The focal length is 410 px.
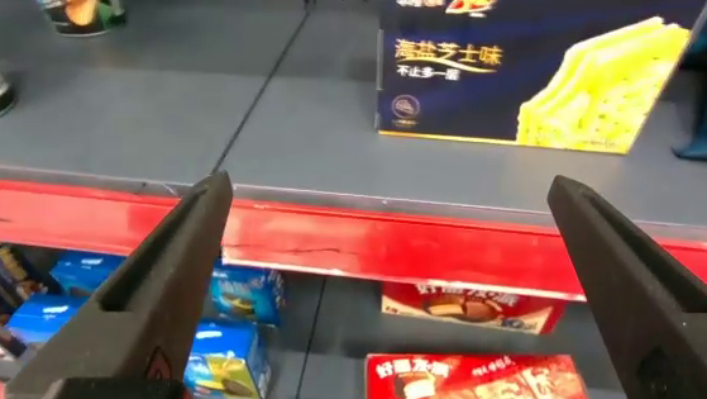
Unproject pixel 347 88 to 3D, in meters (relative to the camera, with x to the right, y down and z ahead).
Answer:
(-0.005, -0.087, 0.322)

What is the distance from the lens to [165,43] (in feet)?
1.289

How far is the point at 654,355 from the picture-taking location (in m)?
0.077

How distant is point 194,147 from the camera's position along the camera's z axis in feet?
0.908

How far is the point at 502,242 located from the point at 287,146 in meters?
0.146

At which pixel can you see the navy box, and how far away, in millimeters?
(531, 60), 227 millimeters

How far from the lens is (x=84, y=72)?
360 millimetres

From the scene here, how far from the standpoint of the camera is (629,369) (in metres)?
0.085

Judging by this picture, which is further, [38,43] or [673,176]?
[38,43]

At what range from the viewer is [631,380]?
0.277 feet

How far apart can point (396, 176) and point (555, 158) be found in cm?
10.2

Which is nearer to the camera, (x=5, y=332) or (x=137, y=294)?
(x=137, y=294)

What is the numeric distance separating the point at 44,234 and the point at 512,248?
0.292 metres

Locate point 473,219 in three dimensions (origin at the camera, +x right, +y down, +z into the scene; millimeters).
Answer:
(67, 11, 230)

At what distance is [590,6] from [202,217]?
21.2 centimetres

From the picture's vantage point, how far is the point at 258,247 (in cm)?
24.8

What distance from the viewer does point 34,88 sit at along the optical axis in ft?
1.132

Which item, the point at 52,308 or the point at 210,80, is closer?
the point at 210,80
